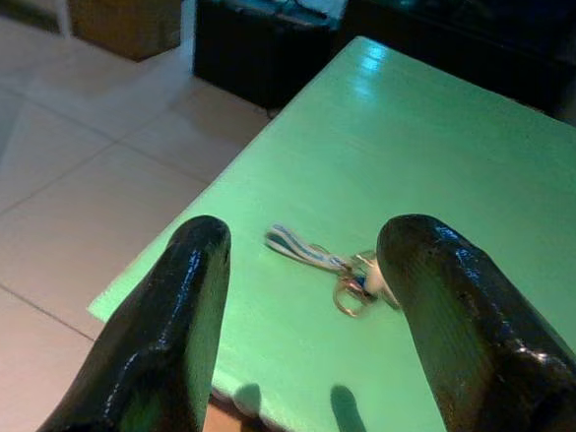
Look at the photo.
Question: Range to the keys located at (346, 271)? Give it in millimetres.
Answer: 266 mm

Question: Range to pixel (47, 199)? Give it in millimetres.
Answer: 937 mm

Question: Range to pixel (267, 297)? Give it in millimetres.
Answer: 240 mm

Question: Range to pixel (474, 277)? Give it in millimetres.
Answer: 70 mm

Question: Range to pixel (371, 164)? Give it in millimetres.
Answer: 375 mm

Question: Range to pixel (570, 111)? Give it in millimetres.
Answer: 858 mm

